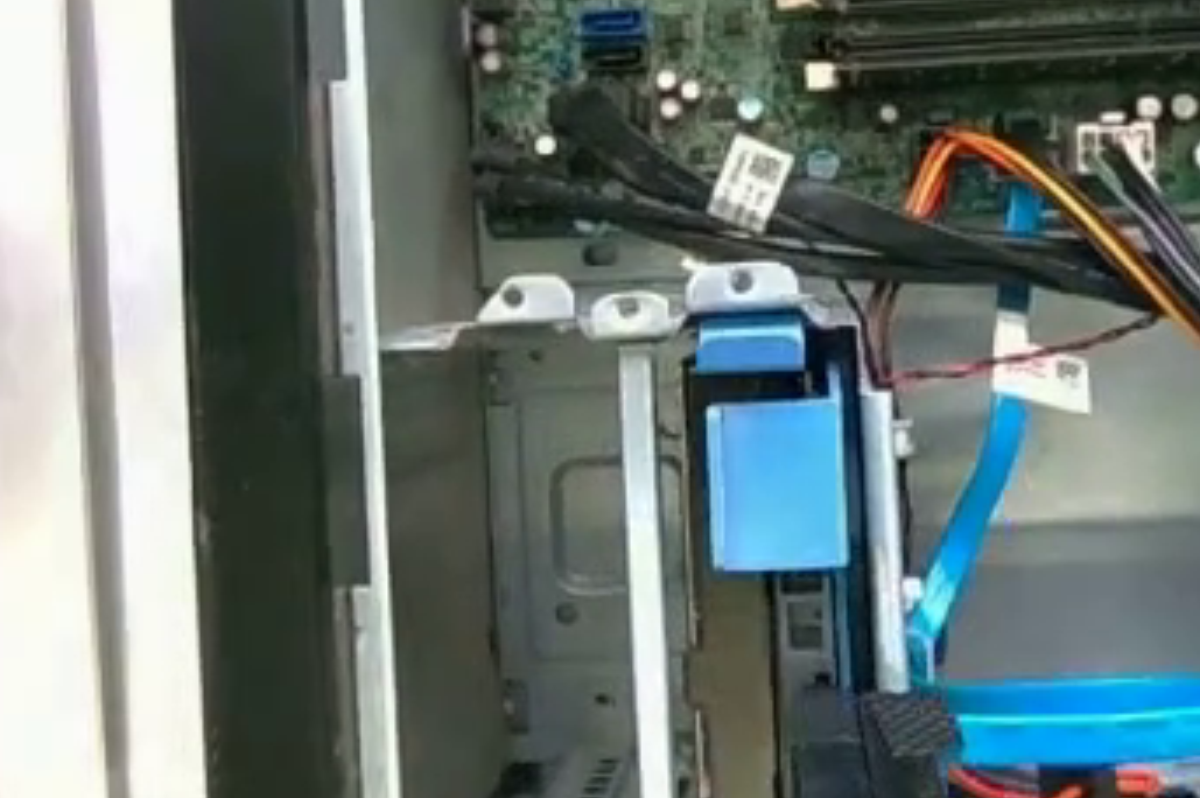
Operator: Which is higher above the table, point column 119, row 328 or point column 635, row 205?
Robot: Point column 635, row 205.
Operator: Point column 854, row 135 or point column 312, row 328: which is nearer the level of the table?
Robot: Point column 854, row 135.
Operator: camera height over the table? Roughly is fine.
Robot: 37cm.
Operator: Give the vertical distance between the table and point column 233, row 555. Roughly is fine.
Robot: 17cm.
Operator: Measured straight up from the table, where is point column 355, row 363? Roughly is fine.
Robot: 17cm.
